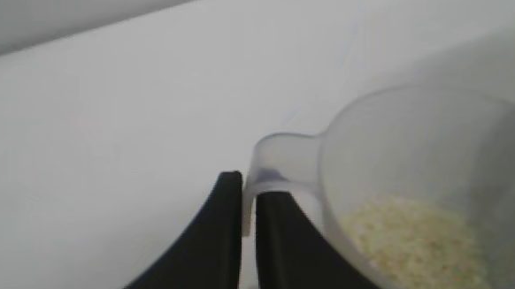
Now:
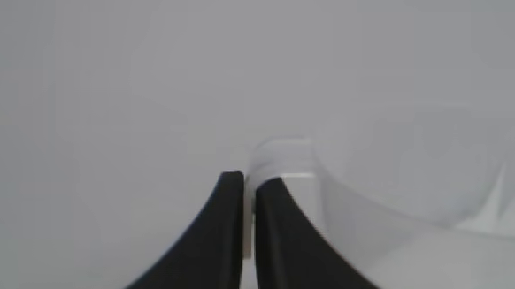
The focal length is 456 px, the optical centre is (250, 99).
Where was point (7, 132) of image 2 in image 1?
out of view
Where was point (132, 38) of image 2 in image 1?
out of view
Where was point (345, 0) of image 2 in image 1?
out of view
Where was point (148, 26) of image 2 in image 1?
out of view
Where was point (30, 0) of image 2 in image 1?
out of view
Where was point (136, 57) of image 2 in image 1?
out of view
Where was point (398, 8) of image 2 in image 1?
out of view
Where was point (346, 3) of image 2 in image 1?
out of view
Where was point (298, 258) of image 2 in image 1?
on the gripper
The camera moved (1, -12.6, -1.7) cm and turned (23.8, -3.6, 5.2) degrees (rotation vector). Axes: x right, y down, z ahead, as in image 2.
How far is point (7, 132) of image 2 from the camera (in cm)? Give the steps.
Same point in image 1: out of view, so can't triangulate
Depth ≈ 39.1 cm
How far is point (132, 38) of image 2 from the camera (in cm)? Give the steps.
Same point in image 1: out of view, so can't triangulate
Depth ≈ 40.0 cm
